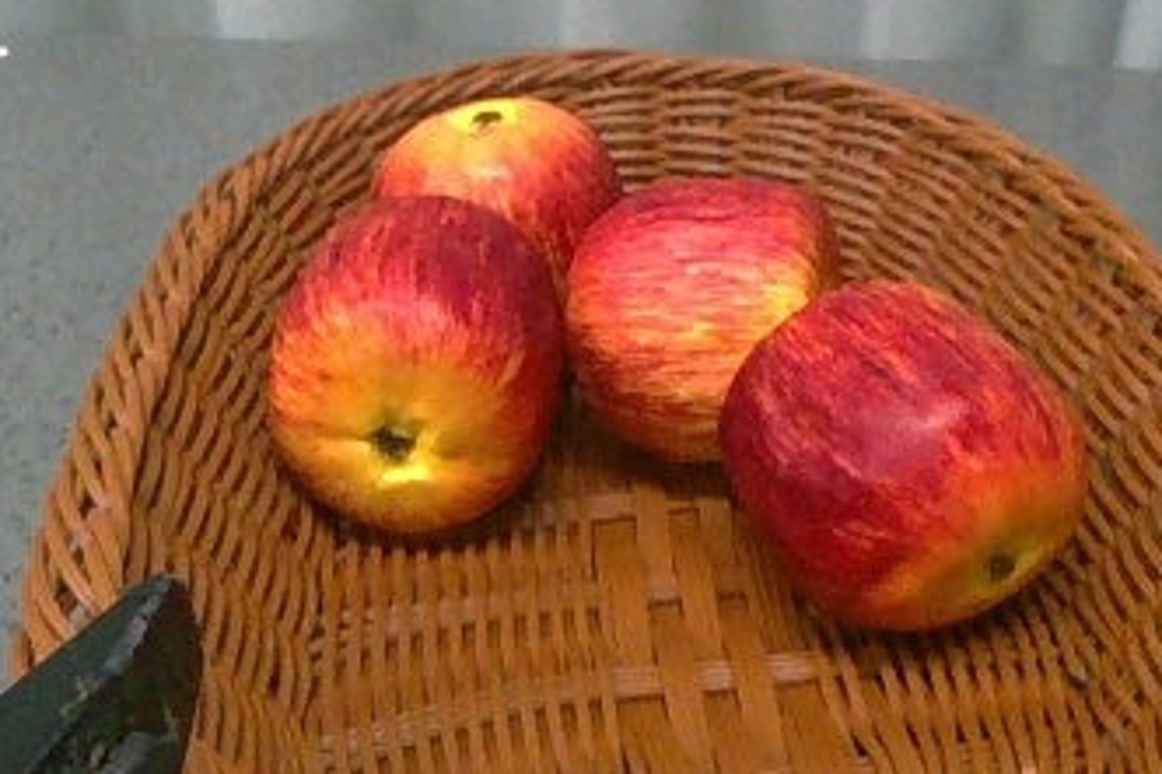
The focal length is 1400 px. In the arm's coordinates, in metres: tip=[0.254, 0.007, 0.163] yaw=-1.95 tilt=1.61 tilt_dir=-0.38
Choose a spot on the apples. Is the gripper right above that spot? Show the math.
Apples: pixel (901, 457)
Spot straight below the gripper: below the picture
Gap right in the picture ≈ 0.045 m
Gap up in the picture ≈ 0.139 m
Picture right, in the arm's axes = (cos(yaw), sin(yaw)) = (cos(-1.95), sin(-1.95)) = (-0.370, -0.929)
Picture up, in the arm's axes = (-sin(yaw), cos(yaw)) = (0.929, -0.370)
Move = gap right × picture right + gap up × picture up = 0.045 × (-0.370, -0.929) + 0.139 × (0.929, -0.370) = (0.112, -0.093) m
Goal = tip + move = (0.254, 0.007) + (0.112, -0.093) = (0.366, -0.086) m
Length of the move = √(0.112² + (-0.093)²) = 0.146 m
Lined up (within 0.02 m)? 0.146 ≥ 0.02, so no
